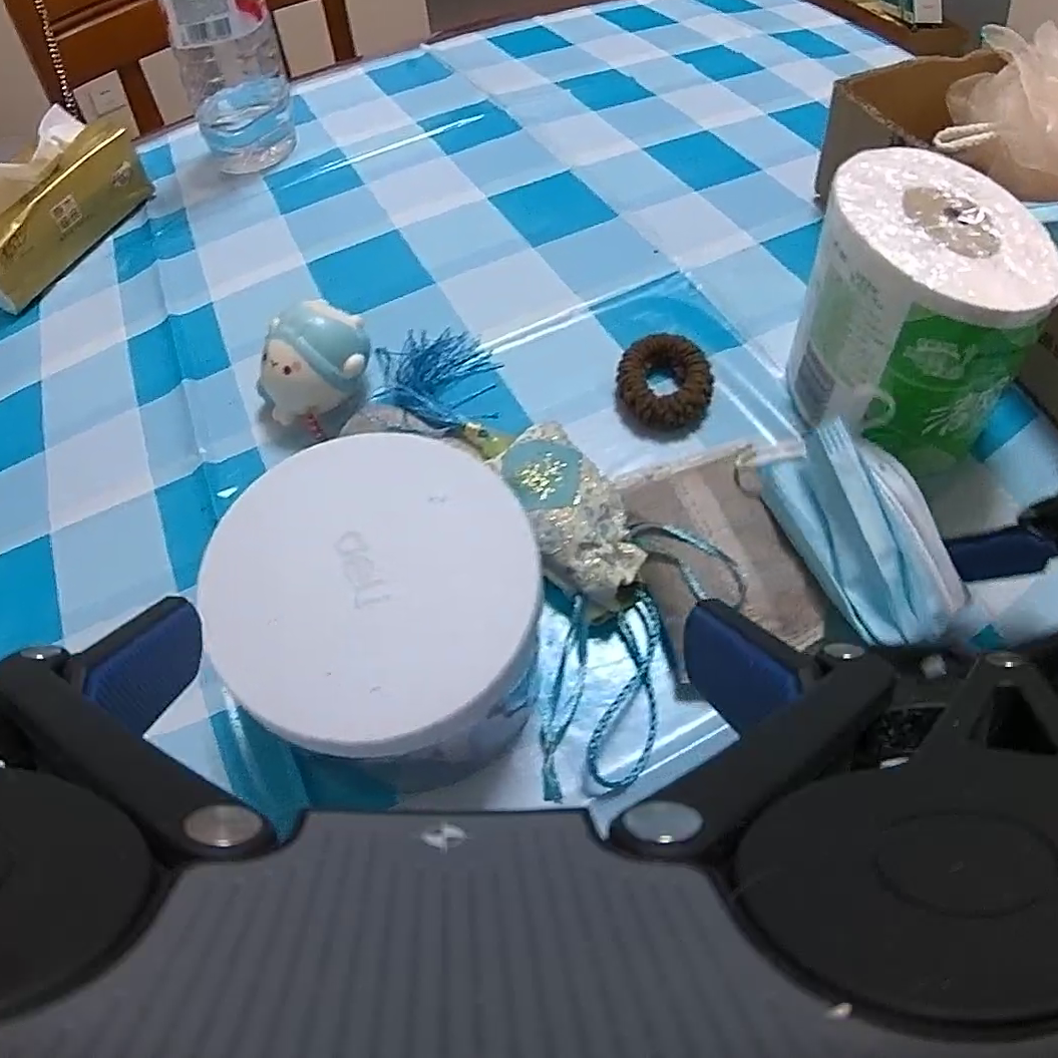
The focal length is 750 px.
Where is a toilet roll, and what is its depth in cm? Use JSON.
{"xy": [933, 286], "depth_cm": 20.5}
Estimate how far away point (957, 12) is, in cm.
158.1
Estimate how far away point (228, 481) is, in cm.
31.8
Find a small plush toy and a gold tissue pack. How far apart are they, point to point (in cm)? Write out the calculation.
Small plush toy: pixel (314, 354), depth ≈ 30.5 cm
Gold tissue pack: pixel (13, 232), depth ≈ 39.8 cm
Difference across the image ≈ 23.2 cm
Depth difference = 39.8 − 30.5 = 9.3 cm
Total distance = √(difference across the image² + depth difference²) = √(23.2² + 9.3²) = 25.0 cm
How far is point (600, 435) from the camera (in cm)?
30.8
